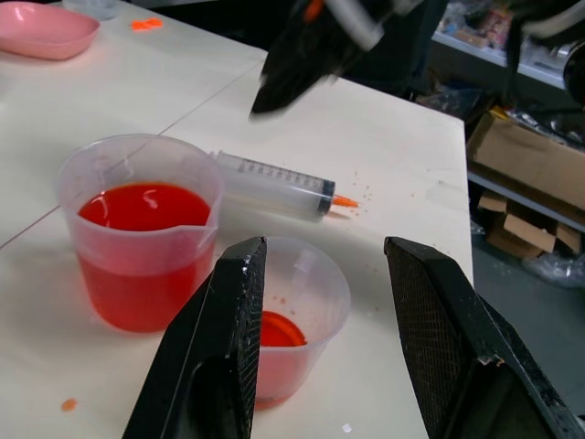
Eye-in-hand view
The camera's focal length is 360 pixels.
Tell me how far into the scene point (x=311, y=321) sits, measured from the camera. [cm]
24.9 centimeters
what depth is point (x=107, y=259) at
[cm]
20.7 centimeters
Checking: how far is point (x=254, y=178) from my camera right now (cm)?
37.2 centimeters
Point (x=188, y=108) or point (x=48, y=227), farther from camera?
point (x=188, y=108)
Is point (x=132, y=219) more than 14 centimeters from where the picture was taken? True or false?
true
